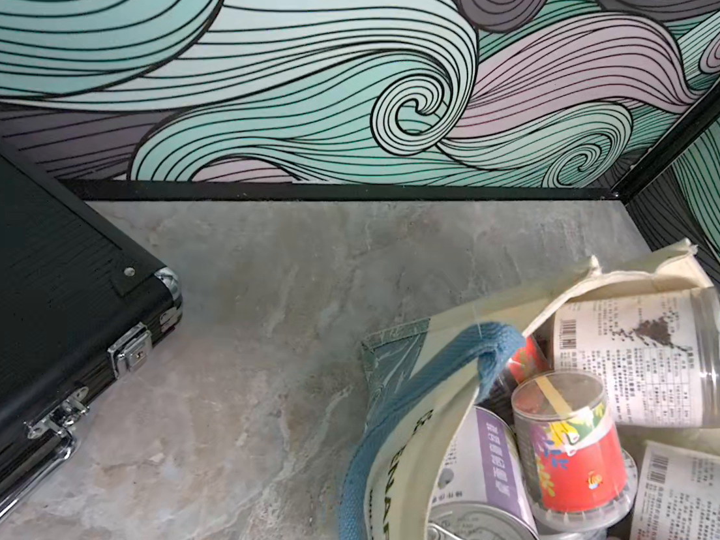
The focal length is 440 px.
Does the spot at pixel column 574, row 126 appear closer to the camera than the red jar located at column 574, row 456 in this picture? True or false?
False
